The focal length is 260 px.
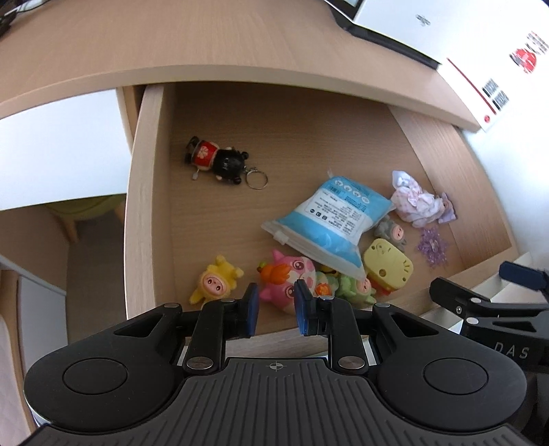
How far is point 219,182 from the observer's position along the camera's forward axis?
0.779ft

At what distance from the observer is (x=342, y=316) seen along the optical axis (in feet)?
0.279

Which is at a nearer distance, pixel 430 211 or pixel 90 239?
pixel 430 211

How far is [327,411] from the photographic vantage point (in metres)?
0.043

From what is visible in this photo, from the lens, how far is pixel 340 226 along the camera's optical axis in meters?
0.199

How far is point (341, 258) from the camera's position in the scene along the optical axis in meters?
0.190

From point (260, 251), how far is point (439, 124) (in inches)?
12.83

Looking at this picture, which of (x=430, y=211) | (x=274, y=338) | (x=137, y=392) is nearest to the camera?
(x=137, y=392)

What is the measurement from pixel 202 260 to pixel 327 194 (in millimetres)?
120

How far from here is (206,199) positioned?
0.228 meters

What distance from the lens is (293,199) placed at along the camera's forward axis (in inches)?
9.89

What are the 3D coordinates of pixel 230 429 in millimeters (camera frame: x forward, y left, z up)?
(38, 9, -41)

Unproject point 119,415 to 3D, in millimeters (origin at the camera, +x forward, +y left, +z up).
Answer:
(35, 34, -41)

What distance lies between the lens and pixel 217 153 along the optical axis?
8.62 inches

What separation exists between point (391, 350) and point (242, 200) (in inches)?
7.61

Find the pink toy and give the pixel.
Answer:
[292,274]

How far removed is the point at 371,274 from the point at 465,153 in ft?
0.789

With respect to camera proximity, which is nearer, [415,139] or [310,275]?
[310,275]
